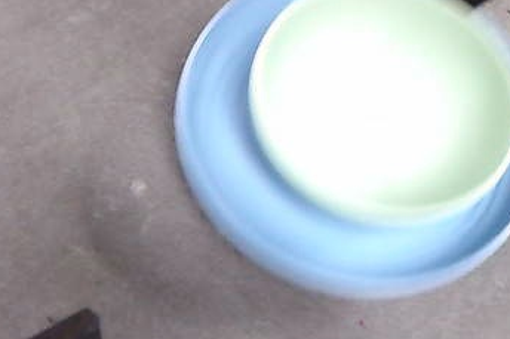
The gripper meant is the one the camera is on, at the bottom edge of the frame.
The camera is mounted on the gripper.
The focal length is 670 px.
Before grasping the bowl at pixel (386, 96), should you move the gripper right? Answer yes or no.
yes
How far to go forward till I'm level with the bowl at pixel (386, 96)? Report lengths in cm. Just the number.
24.9
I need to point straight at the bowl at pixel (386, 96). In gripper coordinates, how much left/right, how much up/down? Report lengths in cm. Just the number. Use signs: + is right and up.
(1.7, -2.3)
